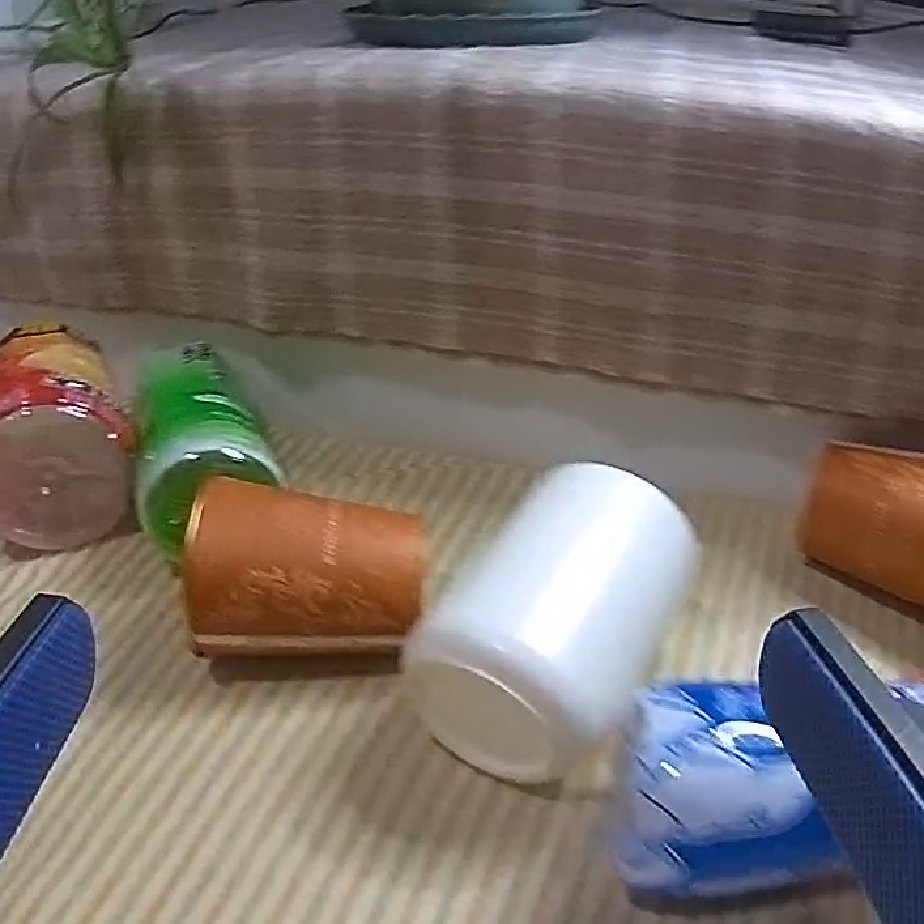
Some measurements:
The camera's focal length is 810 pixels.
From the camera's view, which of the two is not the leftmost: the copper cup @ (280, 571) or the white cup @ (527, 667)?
the white cup
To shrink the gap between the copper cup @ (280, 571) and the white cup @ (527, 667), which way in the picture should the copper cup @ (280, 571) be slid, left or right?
right
